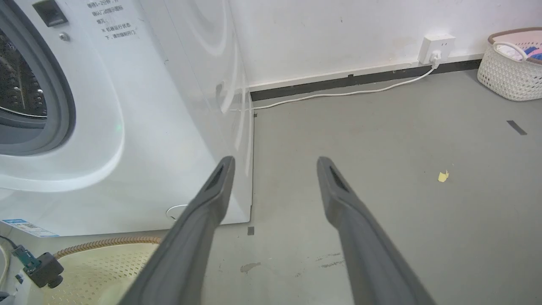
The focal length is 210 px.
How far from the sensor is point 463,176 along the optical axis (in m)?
0.515

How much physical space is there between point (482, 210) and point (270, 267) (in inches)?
19.74

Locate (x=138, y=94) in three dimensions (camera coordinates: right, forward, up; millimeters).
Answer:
(-148, 230, 62)

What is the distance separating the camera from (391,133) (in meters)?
0.641

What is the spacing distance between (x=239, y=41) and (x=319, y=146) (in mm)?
438

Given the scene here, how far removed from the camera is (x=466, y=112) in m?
0.652

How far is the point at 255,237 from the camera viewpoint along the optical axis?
0.495 meters

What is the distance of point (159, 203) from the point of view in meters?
0.411

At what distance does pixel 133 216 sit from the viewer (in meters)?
0.449

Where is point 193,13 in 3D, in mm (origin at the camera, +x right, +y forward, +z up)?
(-109, 295, 196)

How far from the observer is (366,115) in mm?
708

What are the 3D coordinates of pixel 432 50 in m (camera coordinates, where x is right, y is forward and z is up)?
(0.580, 0.715, 0.354)

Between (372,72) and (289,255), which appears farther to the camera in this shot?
(372,72)

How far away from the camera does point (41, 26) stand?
192mm

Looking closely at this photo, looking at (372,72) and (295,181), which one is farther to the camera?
(372,72)

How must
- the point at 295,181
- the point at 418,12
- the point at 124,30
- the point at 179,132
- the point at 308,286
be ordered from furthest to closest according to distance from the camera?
the point at 418,12 > the point at 295,181 > the point at 308,286 > the point at 179,132 > the point at 124,30

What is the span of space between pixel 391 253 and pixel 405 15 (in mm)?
849

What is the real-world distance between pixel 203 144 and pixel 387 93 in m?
0.738

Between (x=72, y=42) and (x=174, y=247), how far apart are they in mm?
268

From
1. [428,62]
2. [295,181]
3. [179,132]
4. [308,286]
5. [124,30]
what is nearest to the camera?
[124,30]

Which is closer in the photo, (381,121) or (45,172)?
(45,172)

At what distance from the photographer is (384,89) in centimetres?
77.7

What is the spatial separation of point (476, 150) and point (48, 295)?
1057 millimetres
